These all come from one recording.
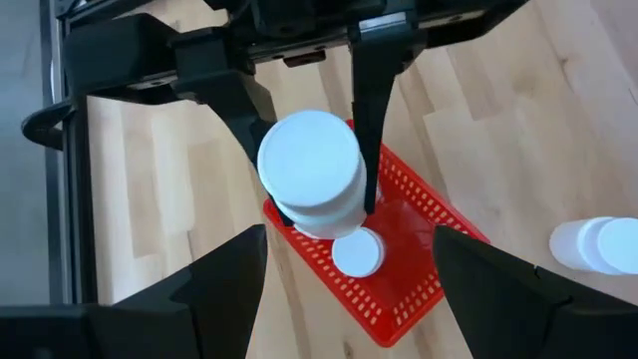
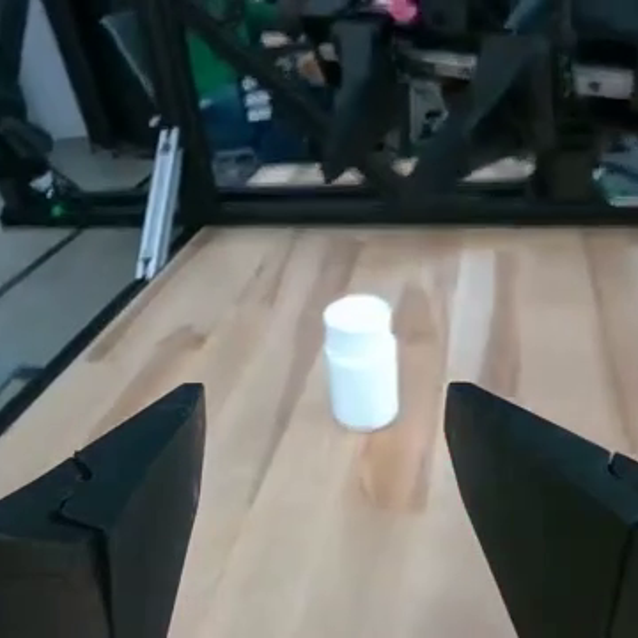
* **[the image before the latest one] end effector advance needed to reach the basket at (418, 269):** 15cm
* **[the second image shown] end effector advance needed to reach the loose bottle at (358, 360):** 19cm
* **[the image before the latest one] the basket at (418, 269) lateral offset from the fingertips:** 8cm right
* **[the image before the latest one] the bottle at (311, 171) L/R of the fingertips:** Left
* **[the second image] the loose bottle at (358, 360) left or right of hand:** Right
